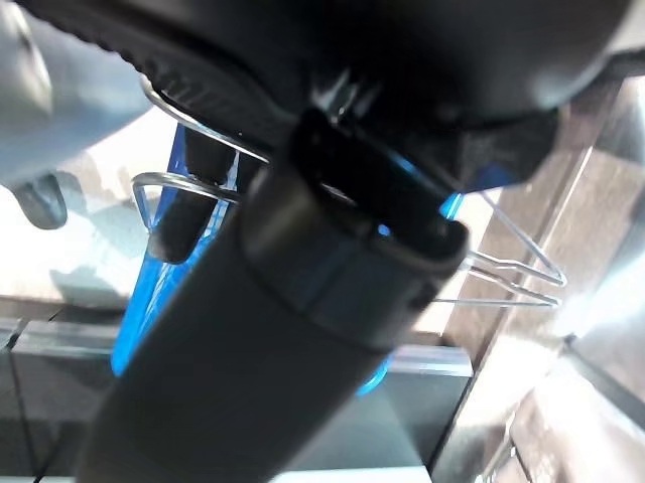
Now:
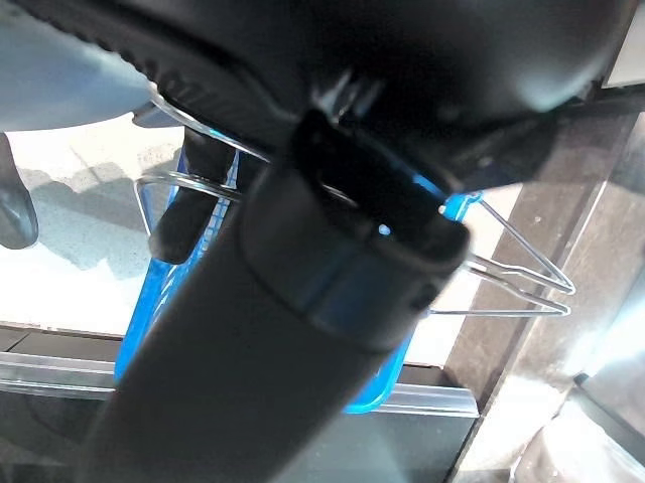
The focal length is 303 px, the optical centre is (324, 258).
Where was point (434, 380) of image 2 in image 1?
[433, 343]
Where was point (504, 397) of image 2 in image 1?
[496, 355]
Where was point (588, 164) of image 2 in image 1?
[575, 133]
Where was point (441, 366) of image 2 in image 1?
[440, 333]
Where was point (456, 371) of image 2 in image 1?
[453, 336]
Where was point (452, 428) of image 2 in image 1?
[448, 386]
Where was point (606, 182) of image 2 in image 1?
[591, 149]
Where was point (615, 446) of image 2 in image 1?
[602, 399]
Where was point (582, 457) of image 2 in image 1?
[572, 411]
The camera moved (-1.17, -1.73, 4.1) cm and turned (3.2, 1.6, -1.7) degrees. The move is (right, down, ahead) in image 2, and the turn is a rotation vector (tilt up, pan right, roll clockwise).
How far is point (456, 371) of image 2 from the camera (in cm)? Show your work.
Same point in image 1: (453, 336)
Lens distortion: small
With the camera's turn undone = (453, 336) rotated by (-3.2, -1.6, 1.7) degrees = (443, 357)
Shift in y = 357 - 371 = -14 px
Pixels from centre = 357 - 258 = 99 px
Depth = (focal length * move down - pixels from centre * move ahead) / shift = (303 * (-1.73) - 99 * 4.1) / (-14) = (-524.19 - 405.9) / (-14) = -930.09 / (-14) = 66.4 cm
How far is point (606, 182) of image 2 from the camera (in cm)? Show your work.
Same point in image 1: (591, 149)
Lens distortion: small
With the camera's turn undone = (591, 149) rotated by (-3.2, -1.6, 1.7) degrees = (575, 178)
Shift in x = 575 - 606 = -31 px
Pixels from centre = 575 - 324 = 251 px
Depth = (focal length * move right - pixels from centre * move ahead) / shift = (303 * (-1.17) - 251 * 4.1) / (-31) = (-354.51 - 1029.1) / (-31) = -1383.61 / (-31) = 44.6 cm
